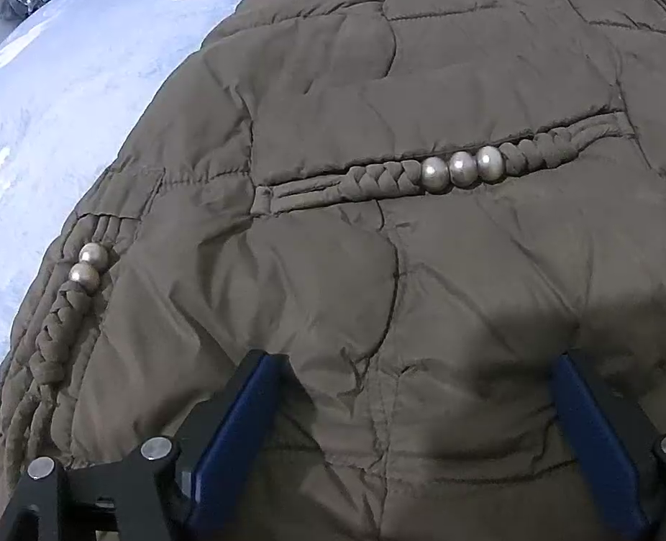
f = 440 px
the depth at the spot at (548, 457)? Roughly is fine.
about 9 centimetres
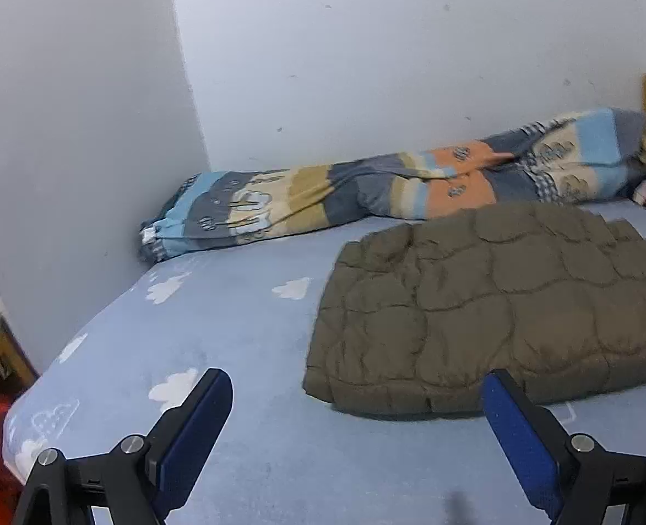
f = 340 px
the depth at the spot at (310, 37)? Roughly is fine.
about 107 centimetres
